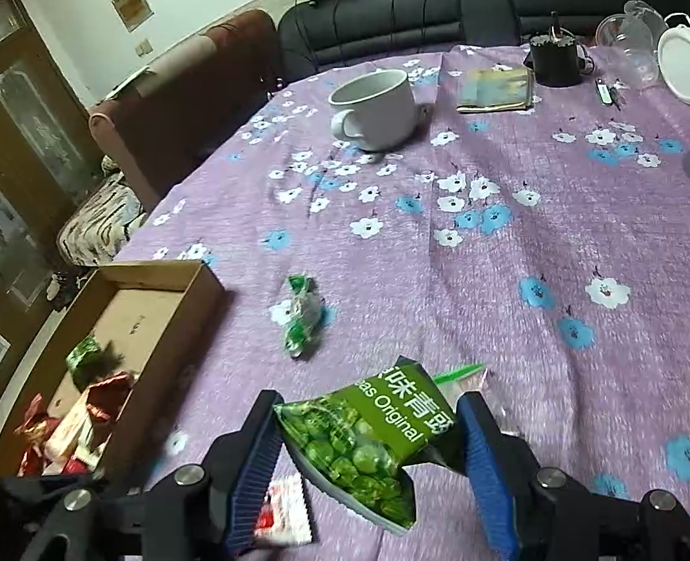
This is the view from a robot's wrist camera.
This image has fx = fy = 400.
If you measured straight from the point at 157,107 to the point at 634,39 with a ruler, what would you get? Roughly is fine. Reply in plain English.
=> Estimated: 143 centimeters.
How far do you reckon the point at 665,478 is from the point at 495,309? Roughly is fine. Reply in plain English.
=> 14 centimeters or so.
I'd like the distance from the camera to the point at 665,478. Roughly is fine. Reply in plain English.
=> Looks like 12 centimeters.
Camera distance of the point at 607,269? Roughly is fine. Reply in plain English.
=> It's roughly 20 centimeters from the lens.
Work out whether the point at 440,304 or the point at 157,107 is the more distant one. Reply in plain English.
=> That's the point at 157,107.
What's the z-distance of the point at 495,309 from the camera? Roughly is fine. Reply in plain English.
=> It's roughly 22 centimeters from the lens.
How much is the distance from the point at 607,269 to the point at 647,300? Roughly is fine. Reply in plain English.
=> approx 3 centimeters
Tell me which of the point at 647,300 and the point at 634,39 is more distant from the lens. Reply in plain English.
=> The farther one is the point at 634,39.
